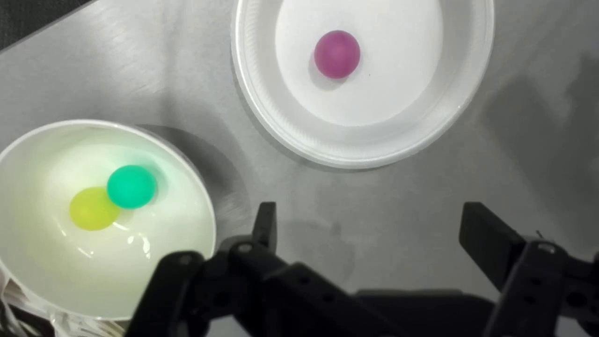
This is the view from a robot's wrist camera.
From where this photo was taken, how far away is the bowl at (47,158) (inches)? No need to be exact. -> 11 inches
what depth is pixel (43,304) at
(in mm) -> 358 millimeters
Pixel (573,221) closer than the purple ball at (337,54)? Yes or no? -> no
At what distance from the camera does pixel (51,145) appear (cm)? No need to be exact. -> 27 centimeters
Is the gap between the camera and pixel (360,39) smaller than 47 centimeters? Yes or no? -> yes
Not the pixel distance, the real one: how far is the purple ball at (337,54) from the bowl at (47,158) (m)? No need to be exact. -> 0.25 meters
